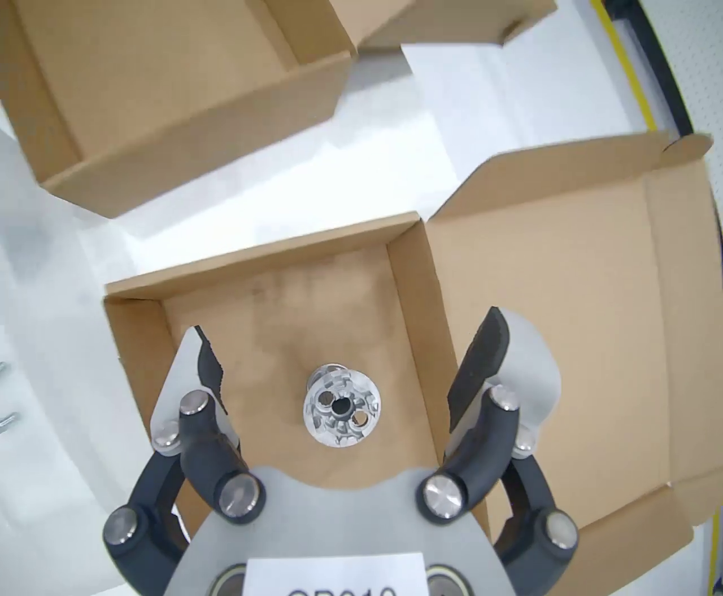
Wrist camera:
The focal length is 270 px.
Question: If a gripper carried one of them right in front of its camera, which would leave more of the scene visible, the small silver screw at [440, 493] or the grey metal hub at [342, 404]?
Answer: The small silver screw

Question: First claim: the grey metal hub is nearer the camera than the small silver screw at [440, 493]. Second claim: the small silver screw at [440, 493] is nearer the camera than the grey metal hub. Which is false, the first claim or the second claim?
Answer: The first claim

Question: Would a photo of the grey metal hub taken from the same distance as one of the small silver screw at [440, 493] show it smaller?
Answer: No

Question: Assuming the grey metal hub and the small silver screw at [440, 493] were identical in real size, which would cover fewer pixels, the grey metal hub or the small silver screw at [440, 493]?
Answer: The grey metal hub

